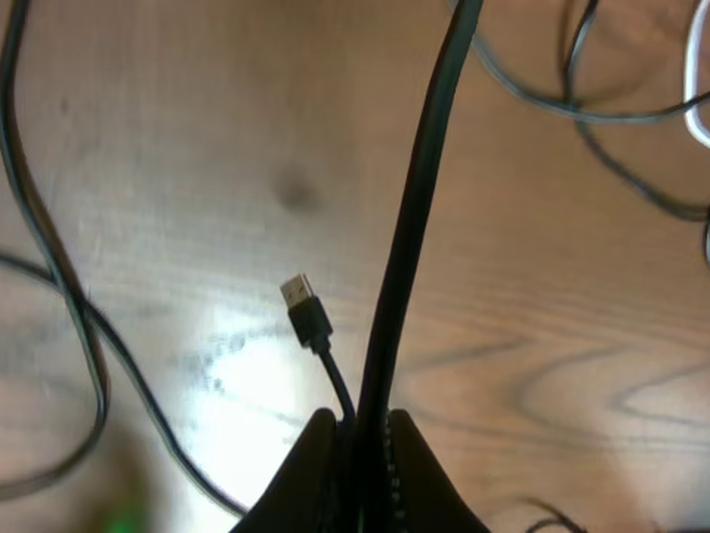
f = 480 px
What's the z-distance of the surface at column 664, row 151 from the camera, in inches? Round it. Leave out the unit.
11
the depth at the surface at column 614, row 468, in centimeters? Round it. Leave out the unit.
39
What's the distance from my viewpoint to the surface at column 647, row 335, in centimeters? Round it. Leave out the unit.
34
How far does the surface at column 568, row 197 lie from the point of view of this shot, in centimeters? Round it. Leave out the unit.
28
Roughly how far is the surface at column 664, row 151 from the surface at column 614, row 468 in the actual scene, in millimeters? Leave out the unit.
257
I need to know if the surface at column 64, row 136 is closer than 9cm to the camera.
No
